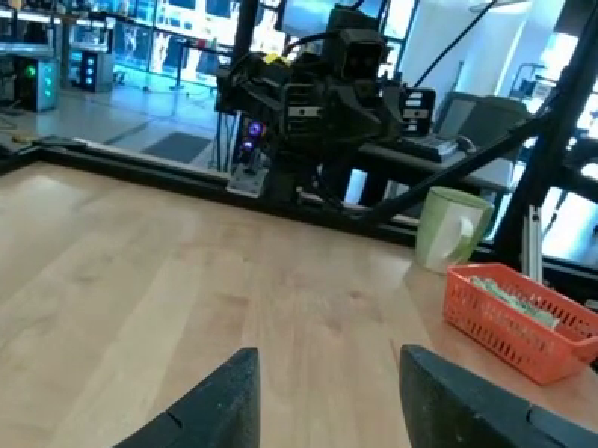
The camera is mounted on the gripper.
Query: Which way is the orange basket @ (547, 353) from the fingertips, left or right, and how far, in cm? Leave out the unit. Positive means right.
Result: 23.0
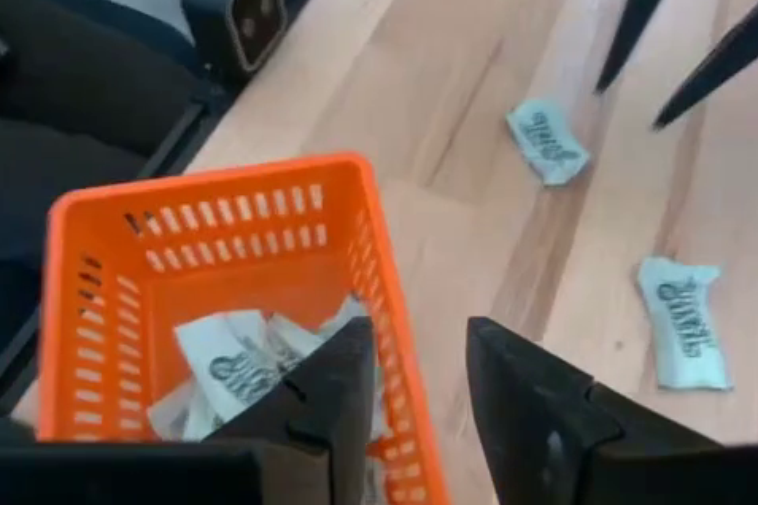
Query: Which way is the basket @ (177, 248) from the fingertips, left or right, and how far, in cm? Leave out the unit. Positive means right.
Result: -8.9
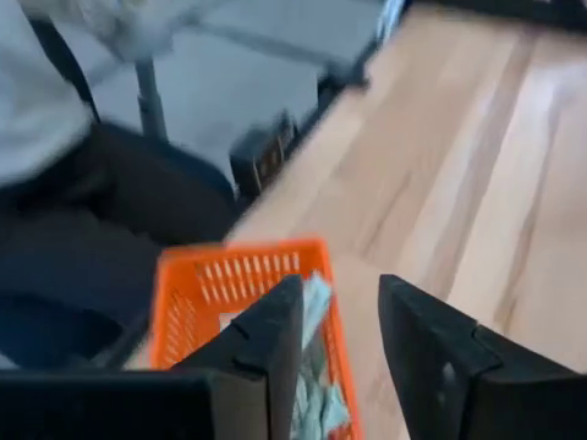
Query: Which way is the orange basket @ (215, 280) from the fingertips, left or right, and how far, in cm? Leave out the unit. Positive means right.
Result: -7.3
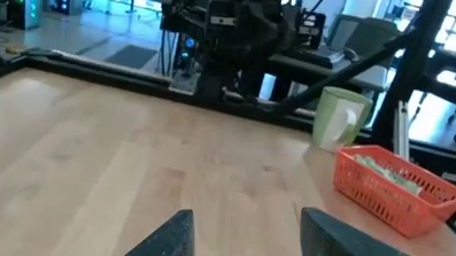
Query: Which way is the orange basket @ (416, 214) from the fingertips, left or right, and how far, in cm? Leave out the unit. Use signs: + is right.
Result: 23.3
